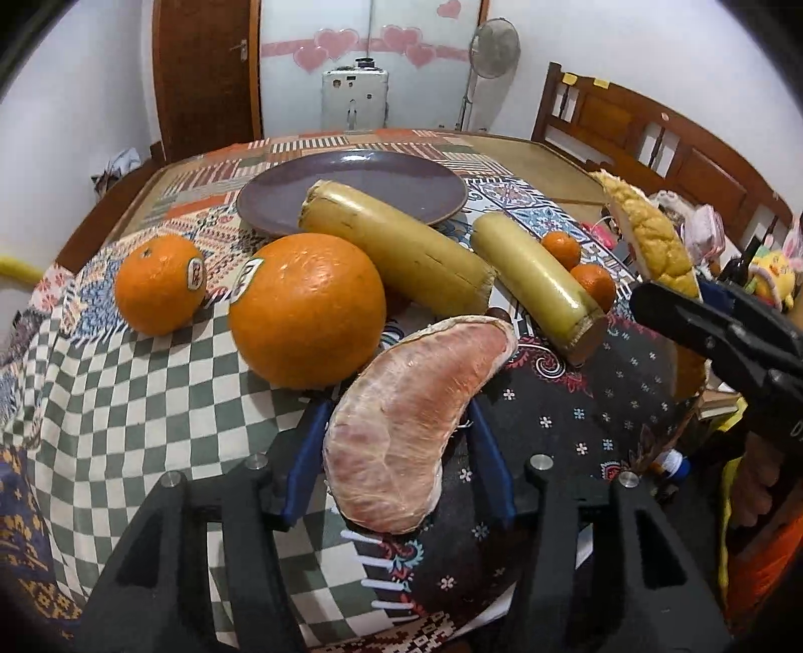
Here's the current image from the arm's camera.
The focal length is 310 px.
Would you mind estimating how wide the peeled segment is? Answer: 4.0cm
